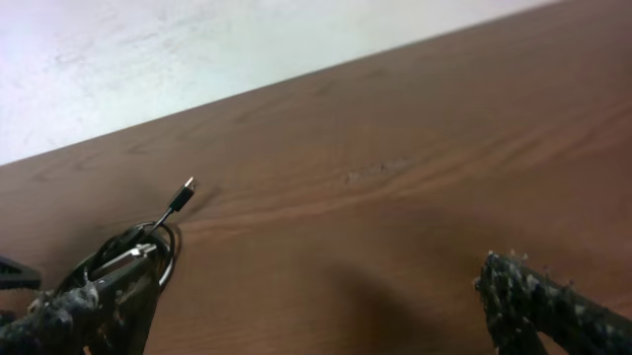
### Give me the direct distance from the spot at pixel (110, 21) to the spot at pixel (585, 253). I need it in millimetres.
Somewhere around 653mm.

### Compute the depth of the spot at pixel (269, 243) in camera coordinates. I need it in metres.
Approximately 0.296m.

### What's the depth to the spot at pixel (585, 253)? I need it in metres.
I'd estimate 0.209m.

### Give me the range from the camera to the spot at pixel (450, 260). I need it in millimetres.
Roughly 232mm.

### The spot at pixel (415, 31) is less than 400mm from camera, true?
No

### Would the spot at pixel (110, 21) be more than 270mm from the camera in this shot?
Yes

